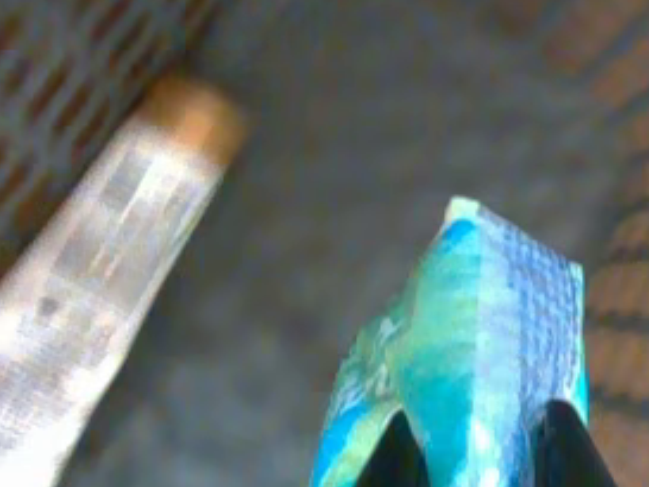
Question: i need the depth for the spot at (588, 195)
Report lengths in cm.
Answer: ~38.7 cm

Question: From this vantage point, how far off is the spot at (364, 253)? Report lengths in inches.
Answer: ~15.2 in

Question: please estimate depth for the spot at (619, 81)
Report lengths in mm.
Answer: ~362 mm

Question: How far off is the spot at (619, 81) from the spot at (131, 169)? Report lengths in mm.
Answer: ~231 mm

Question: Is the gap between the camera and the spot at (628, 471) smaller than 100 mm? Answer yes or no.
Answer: no

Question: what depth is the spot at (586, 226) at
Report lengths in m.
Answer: ~0.385 m

